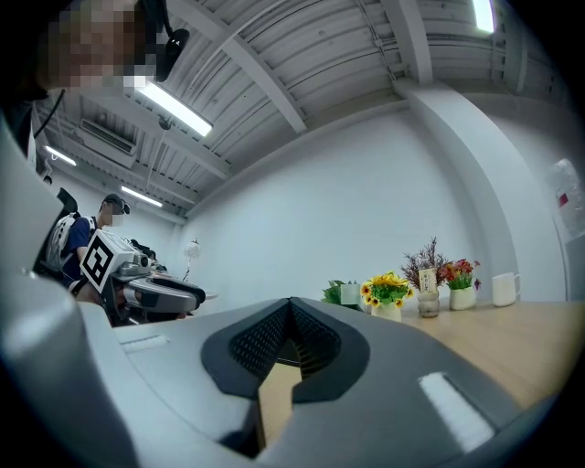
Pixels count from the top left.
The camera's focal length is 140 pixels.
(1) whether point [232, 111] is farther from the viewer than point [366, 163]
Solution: Yes.
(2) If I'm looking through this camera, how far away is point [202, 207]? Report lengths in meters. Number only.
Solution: 3.1
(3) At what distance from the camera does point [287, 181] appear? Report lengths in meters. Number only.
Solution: 1.6
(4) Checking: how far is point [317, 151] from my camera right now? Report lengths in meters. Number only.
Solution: 1.5
